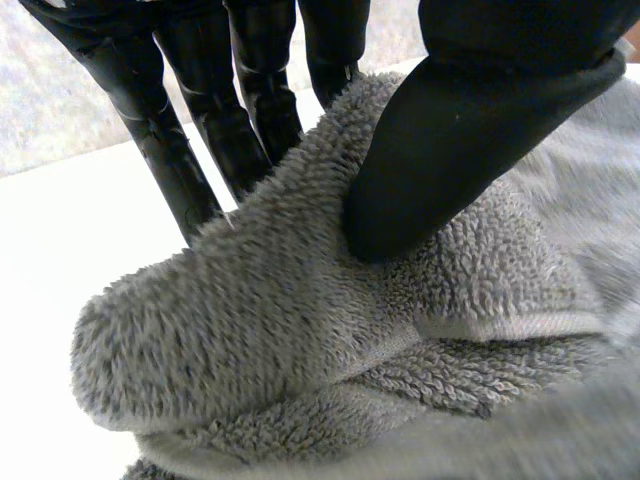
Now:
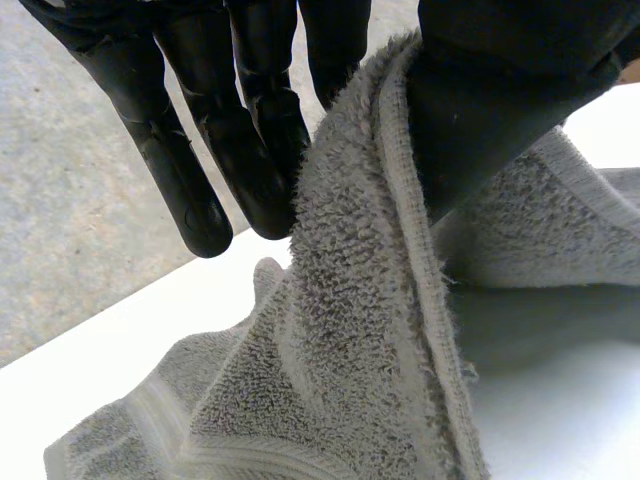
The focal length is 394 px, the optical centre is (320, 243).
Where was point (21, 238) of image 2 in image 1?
out of view
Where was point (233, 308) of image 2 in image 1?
[135, 200]
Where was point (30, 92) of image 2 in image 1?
out of view
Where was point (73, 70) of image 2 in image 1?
out of view
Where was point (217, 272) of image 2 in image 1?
[127, 165]
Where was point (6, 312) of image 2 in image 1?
out of view
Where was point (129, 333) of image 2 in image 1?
[8, 211]
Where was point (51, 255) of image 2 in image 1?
out of view
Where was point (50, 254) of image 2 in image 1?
out of view
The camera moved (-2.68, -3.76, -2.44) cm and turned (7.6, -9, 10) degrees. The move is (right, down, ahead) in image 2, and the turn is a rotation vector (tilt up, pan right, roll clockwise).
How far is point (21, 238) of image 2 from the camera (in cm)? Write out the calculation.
Same point in image 1: out of view, so can't triangulate
Estimated depth: about 54.8 cm
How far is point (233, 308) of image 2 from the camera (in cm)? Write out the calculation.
Same point in image 1: (135, 200)
Lens distortion: small
Without the rotation = (135, 200) rotated by (-7.6, 9, -10) degrees = (206, 279)
Parallax in y = 279 - 308 = -29 px
Pixels from centre = 279 - 243 = 36 px
Depth = (focal length * move down - pixels from centre * move ahead) / parallax = (394 * (-3.76) - 36 * (-2.44)) / (-29) = (-1481.44 - (-87.84)) / (-29) = -1393.6 / (-29) = 48.1 cm
